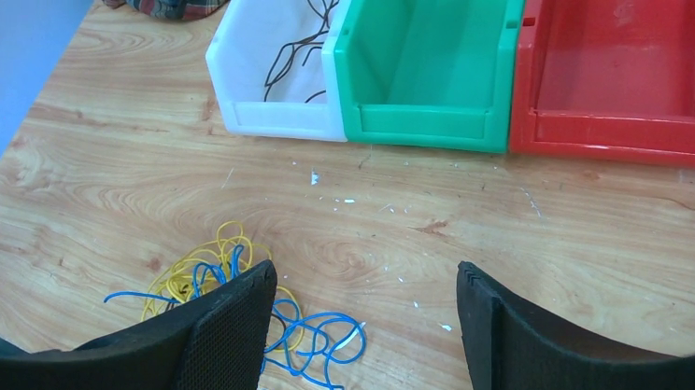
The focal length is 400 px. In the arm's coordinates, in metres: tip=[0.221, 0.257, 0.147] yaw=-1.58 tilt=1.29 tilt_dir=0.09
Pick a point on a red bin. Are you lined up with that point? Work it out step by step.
Red bin: pixel (644, 76)
Going straight down, the gripper lands at: (442, 327)
Offset right in the picture ≈ 0.155 m
Offset up in the picture ≈ 0.163 m
Picture right, in the arm's axes = (cos(yaw), sin(yaw)) = (cos(-1.58), sin(-1.58)) = (-0.009, -1.000)
Picture up, in the arm's axes = (-sin(yaw), cos(yaw)) = (1.000, -0.009)
Move = offset right × picture right + offset up × picture up = 0.155 × (-0.009, -1.000) + 0.163 × (1.000, -0.009) = (0.162, -0.156) m
Goal = tip + move = (0.221, 0.257) + (0.162, -0.156) = (0.383, 0.101) m
Length of the move = √(0.162² + (-0.156)²) = 0.225 m
Lined up (within 0.02 m)? 0.225 ≥ 0.02, so no
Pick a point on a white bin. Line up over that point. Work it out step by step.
White bin: pixel (263, 23)
Going straight down, the gripper lands at: (442, 327)
Offset right in the picture ≈ -0.136 m
Offset up in the picture ≈ 0.268 m
Picture right, in the arm's axes = (cos(yaw), sin(yaw)) = (cos(-1.58), sin(-1.58)) = (-0.009, -1.000)
Picture up, in the arm's axes = (-sin(yaw), cos(yaw)) = (1.000, -0.009)
Move = offset right × picture right + offset up × picture up = -0.136 × (-0.009, -1.000) + 0.268 × (1.000, -0.009) = (0.269, 0.134) m
Goal = tip + move = (0.221, 0.257) + (0.269, 0.134) = (0.490, 0.391) m
Length of the move = √(0.269² + 0.134²) = 0.301 m
Lined up before the move (within 0.02 m)? 0.301 ≥ 0.02, so no
